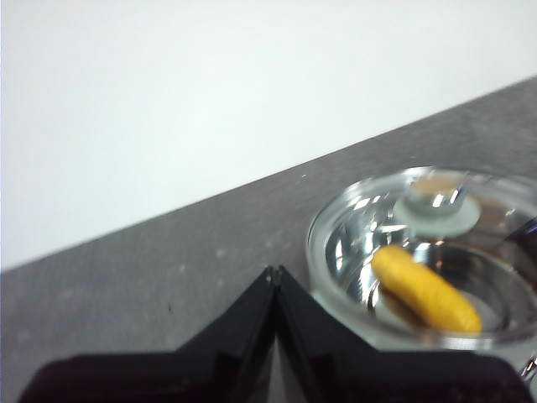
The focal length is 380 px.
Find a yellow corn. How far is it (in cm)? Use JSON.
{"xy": [428, 294], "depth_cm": 37.0}
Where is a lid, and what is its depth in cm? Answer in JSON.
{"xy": [465, 222], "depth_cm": 33.3}
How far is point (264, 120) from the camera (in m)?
0.77
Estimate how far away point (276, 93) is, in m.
0.75
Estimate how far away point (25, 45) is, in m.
0.58
